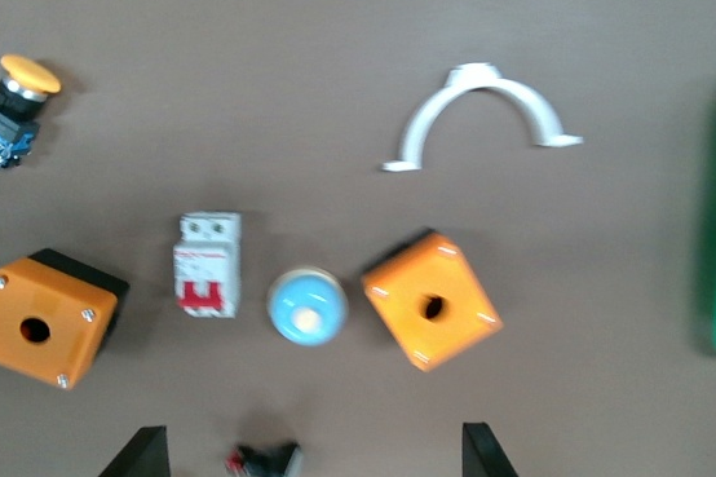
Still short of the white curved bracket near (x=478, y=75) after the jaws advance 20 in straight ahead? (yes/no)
No.
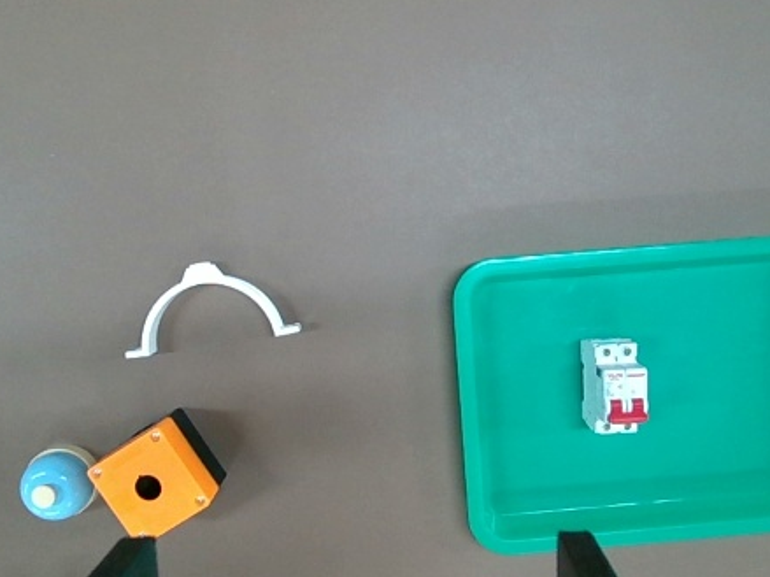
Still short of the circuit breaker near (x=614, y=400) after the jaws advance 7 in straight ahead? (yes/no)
Yes.
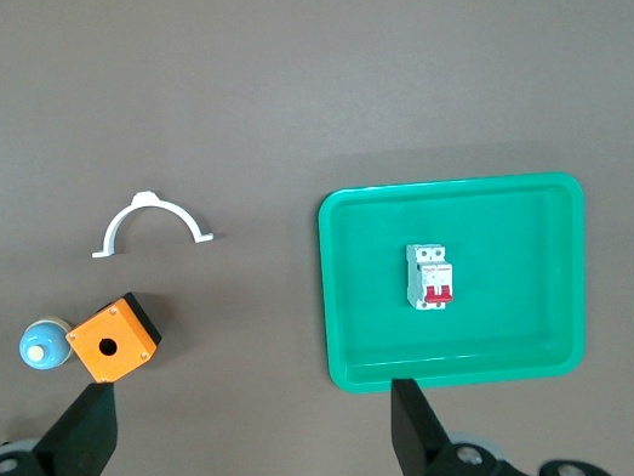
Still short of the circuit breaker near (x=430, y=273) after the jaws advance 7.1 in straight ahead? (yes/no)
Yes.
